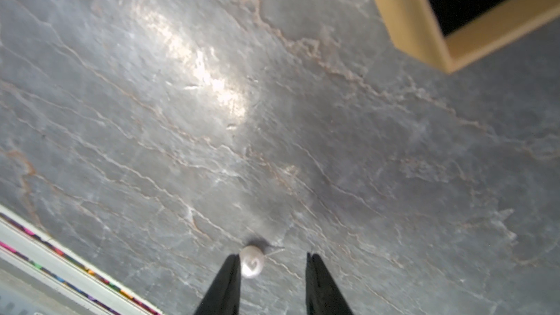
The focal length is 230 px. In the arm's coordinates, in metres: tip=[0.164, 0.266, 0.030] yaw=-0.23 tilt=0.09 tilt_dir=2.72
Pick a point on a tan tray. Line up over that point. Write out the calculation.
Tan tray: at (413, 13)
Where the gripper would land: (276, 228)
Gap right in the picture ≈ 0.029 m
Gap up in the picture ≈ 0.087 m
Picture right, in the arm's axes = (cos(yaw), sin(yaw)) = (cos(-0.23), sin(-0.23)) = (0.974, -0.228)
Picture up, in the arm's axes = (-sin(yaw), cos(yaw)) = (0.228, 0.974)
Move = gap right × picture right + gap up × picture up = 0.029 × (0.974, -0.228) + 0.087 × (0.228, 0.974) = (0.048, 0.078) m
Target = tip + move = (0.164, 0.266) + (0.048, 0.078) = (0.212, 0.344) m
Length of the move = √(0.048² + 0.078²) = 0.092 m
Already lined up (within 0.02 m)? 0.092 ≥ 0.02, so no
